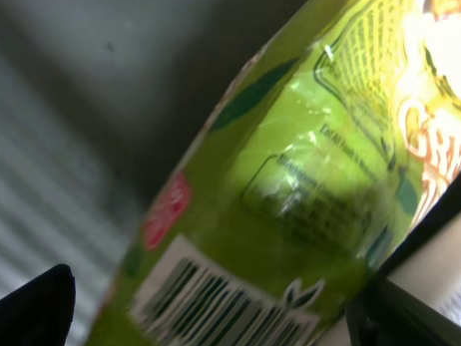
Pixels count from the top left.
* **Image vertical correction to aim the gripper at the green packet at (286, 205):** up
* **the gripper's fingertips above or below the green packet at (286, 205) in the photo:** below
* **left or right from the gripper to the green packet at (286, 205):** right
